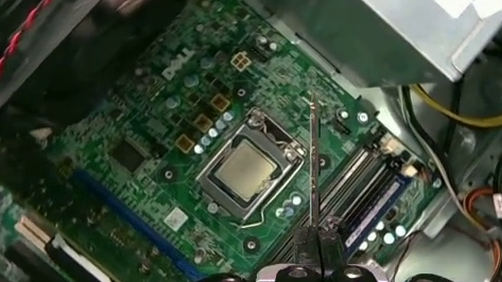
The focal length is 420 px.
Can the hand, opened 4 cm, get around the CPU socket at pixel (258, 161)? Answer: no
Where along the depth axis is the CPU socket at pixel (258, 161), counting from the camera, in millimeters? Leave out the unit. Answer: 288
